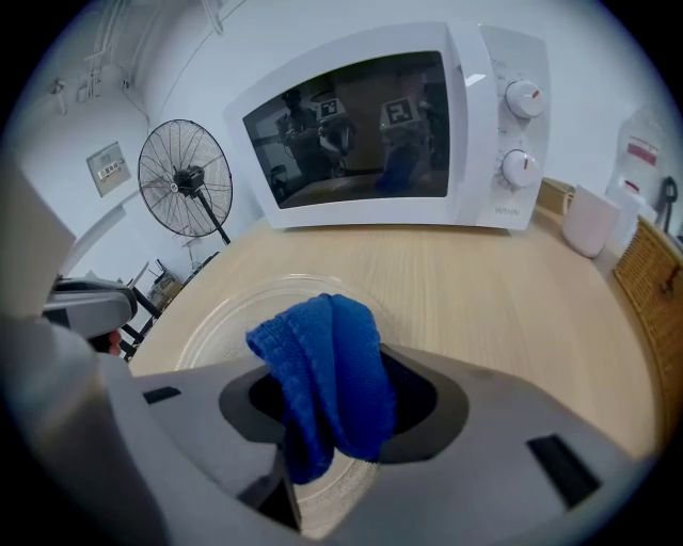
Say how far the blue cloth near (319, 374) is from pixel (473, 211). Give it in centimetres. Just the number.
23.3
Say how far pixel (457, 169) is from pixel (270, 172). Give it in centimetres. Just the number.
26.4
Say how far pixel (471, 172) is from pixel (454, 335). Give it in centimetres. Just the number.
16.8
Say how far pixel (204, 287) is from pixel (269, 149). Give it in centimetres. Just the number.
26.8
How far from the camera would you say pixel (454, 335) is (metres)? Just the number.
0.112
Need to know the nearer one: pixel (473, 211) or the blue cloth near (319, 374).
blue cloth near (319, 374)
